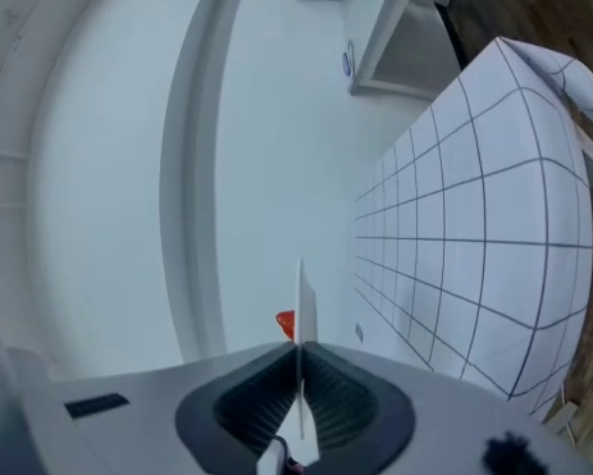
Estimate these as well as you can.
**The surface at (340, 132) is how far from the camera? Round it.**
The depth is 0.70 metres.

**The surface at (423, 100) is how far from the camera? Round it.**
The depth is 0.67 metres.

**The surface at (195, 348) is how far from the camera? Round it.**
The depth is 0.78 metres.

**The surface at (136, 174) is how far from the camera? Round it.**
The depth is 0.61 metres.

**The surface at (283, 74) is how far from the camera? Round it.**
The depth is 0.68 metres.

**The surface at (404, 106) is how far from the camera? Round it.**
The depth is 0.67 metres.

